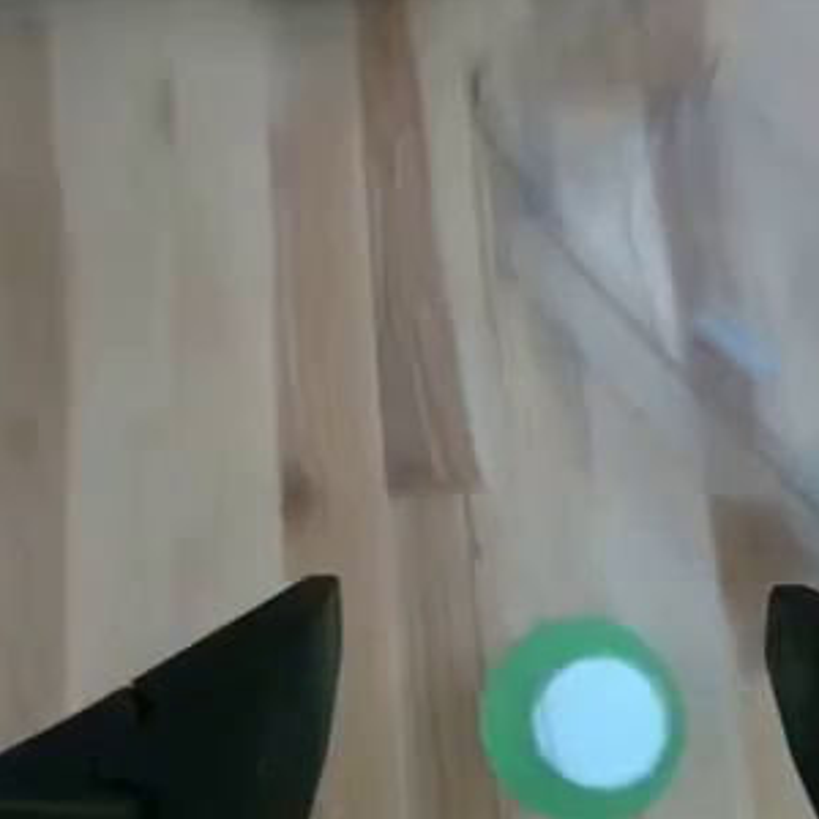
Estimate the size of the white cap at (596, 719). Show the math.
Physical size ≈ 2.8 cm
Endpoints: (554, 677), (648, 771)
Apparent size = √((648 − 554)² + (771 − 677)²) = 133 px
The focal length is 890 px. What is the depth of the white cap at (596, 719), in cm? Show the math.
Depth = focal length × physical size ÷ apparent size = 890 × 2.8 ÷ 133 = 18.7 cm
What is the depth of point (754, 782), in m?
0.340
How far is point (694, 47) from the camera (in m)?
0.429
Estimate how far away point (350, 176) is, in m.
0.408
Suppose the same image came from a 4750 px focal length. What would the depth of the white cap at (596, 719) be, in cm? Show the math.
Depth = focal length × physical size ÷ apparent size = 4750 × 2.8 ÷ 133 = 100.0 cm
